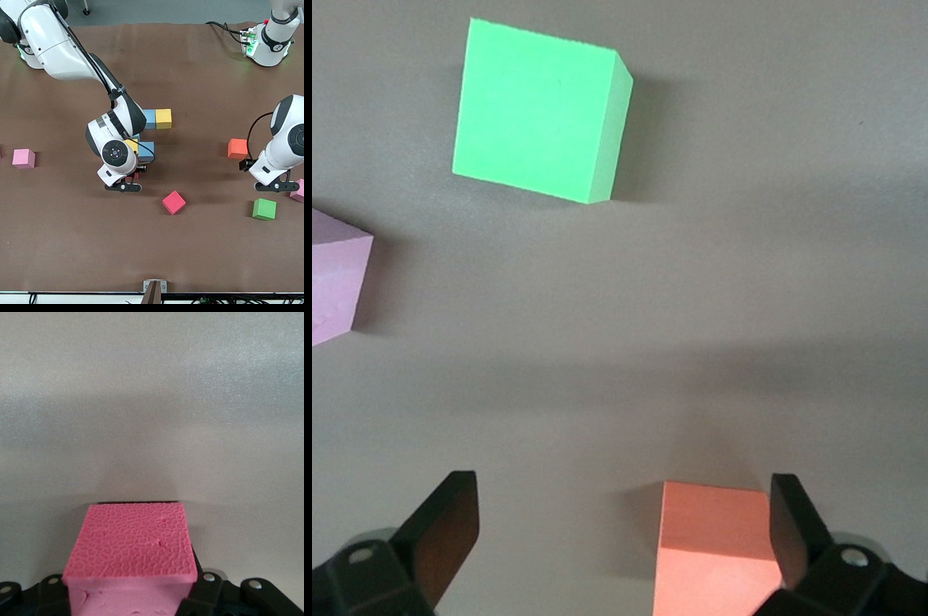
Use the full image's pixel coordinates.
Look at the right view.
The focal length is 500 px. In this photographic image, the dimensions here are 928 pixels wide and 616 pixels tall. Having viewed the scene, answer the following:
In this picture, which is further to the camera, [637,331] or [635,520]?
[635,520]

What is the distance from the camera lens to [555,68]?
20.1 centimetres

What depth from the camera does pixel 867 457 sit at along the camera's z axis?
282mm

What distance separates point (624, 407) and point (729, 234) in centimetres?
11.8

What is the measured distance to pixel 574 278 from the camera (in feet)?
0.929

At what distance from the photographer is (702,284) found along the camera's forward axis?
0.273 metres

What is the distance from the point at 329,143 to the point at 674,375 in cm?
23.2

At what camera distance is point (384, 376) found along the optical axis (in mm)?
315

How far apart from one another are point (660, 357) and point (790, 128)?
5.54 inches

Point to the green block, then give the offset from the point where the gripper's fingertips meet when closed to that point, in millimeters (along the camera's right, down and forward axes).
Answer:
[540,109], offset (-34, -145, 42)

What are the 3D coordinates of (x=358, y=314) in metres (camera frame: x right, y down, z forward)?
(-0.156, 0.004, 0.307)

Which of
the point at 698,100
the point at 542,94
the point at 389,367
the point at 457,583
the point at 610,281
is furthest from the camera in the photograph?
the point at 457,583

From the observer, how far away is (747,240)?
0.865 ft

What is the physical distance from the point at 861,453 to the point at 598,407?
158mm

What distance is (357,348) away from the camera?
31.3cm

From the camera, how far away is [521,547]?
1.089 ft

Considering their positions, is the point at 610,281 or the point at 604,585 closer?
the point at 610,281

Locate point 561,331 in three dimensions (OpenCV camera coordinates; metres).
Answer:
(-0.033, 0.014, 0.292)
